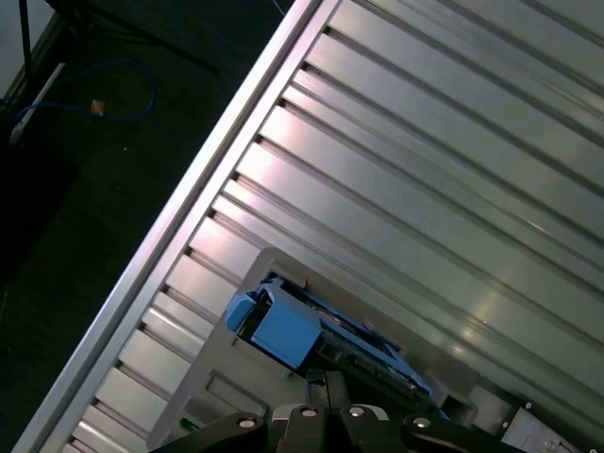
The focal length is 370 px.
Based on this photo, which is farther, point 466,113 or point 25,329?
point 25,329

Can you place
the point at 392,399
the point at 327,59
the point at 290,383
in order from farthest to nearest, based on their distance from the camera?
the point at 327,59 → the point at 290,383 → the point at 392,399

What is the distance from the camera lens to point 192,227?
0.334 metres

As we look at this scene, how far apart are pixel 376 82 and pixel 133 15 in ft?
3.885

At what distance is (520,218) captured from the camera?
0.329 metres

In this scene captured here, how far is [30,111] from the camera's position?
0.931 metres

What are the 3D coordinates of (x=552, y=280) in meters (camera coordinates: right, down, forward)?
(0.221, 0.044, 0.327)

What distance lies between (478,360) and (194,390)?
0.249 m

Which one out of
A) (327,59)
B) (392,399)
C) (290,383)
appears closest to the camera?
(392,399)

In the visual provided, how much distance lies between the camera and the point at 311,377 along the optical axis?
0.498ft

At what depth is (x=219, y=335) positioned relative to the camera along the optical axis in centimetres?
32.2

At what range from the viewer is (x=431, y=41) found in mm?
337

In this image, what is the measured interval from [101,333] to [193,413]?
4.41 inches

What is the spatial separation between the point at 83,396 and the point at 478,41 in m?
0.478

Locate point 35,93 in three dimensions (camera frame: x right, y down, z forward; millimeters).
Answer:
(-733, -377, 1012)

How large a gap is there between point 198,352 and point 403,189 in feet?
0.763

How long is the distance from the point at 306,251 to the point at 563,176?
24.0 centimetres

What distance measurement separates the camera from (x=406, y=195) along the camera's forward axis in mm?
332

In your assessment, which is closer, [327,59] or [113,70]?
[327,59]

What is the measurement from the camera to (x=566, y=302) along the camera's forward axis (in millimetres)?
326

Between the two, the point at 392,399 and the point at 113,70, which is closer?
the point at 392,399

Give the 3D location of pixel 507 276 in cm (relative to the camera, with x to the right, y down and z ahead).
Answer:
(18.1, 4.1, 32.8)

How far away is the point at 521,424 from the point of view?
0.310m
